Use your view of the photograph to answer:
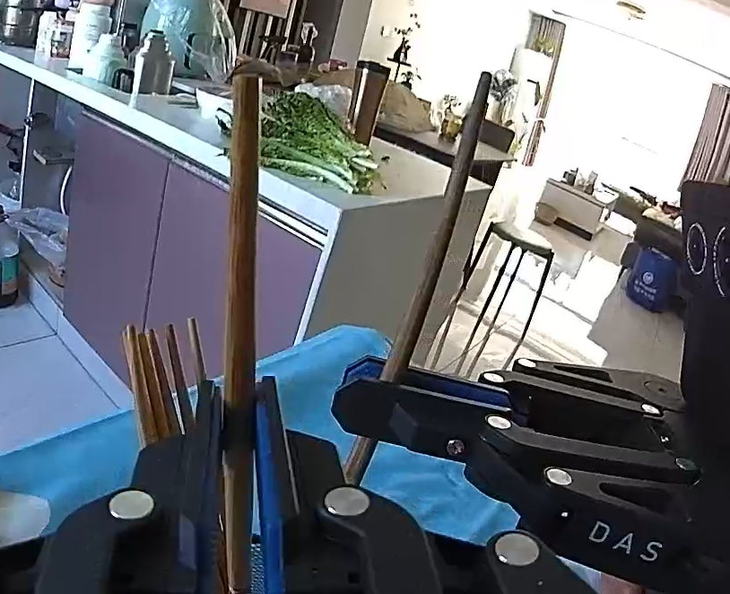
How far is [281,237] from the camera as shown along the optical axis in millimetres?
886

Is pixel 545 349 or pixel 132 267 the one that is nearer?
pixel 132 267

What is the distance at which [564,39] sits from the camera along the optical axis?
5417 millimetres

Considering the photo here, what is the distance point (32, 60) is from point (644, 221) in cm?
400.9

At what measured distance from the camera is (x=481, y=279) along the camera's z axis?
333.5cm

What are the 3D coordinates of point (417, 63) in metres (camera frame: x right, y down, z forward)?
(0.599, -2.263, 5.110)

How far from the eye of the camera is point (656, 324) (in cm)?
362.3

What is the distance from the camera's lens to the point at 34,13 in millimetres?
1571

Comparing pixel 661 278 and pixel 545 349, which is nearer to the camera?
pixel 545 349

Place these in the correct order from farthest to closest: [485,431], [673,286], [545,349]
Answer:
1. [673,286]
2. [545,349]
3. [485,431]

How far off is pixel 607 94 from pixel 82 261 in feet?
18.490

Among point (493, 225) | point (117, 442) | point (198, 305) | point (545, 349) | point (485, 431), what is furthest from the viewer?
point (545, 349)

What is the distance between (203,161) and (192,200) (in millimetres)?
91

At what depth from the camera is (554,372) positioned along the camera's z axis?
19.6 cm

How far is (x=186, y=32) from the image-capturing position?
1.517m

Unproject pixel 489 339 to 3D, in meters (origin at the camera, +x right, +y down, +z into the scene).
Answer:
(0.651, 0.223, 2.823)

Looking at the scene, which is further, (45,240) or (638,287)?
(638,287)

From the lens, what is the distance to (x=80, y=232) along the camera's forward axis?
1333 millimetres

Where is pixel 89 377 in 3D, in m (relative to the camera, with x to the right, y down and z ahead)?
(-0.794, 0.249, 1.461)

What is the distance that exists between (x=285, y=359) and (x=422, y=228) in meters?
0.574

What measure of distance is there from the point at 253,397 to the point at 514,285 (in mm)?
3529

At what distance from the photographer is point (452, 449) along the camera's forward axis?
0.487 ft

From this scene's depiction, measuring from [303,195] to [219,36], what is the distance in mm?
1094
